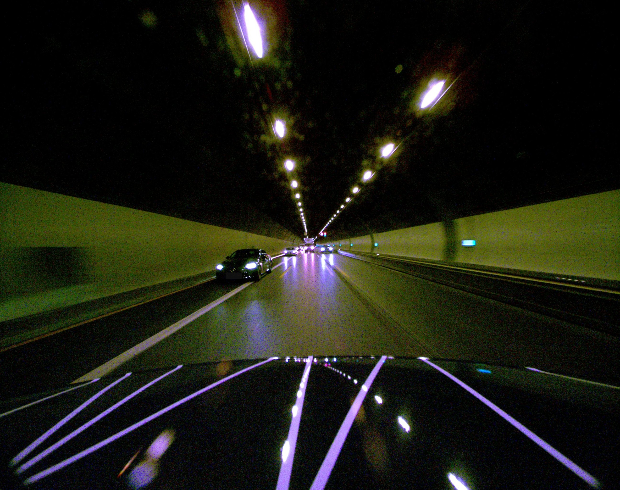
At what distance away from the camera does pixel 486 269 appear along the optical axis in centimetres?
1186

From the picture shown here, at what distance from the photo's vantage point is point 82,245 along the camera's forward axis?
646 cm

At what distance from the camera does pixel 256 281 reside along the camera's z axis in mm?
9794

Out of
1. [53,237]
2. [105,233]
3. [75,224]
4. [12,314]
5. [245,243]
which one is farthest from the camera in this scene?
[245,243]

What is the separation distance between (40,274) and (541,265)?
1716cm

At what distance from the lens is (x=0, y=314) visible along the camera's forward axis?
180 inches

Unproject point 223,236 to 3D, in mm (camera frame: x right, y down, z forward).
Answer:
(-6689, -847, 16552)

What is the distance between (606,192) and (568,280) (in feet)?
10.4

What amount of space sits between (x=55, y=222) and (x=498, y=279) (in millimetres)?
14941

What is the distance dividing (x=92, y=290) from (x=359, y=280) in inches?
371

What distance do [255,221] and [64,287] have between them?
704 inches

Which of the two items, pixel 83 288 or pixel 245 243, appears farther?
pixel 245 243

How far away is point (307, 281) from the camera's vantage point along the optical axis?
32.8ft

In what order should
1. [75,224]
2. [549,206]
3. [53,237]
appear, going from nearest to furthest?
[53,237] < [75,224] < [549,206]

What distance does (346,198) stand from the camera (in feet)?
93.3

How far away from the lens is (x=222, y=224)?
15.9 metres

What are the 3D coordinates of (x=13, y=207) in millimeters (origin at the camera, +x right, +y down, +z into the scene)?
(-6690, -906, 4897)

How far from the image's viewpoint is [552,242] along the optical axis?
9097mm

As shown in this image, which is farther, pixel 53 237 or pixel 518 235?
pixel 518 235

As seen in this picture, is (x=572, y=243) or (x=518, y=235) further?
(x=518, y=235)

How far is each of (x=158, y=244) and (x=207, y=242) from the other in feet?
14.7

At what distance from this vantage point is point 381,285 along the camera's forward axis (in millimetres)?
8641

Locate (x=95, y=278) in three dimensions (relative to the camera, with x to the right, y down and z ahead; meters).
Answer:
(-6.66, 0.94, 6.71)
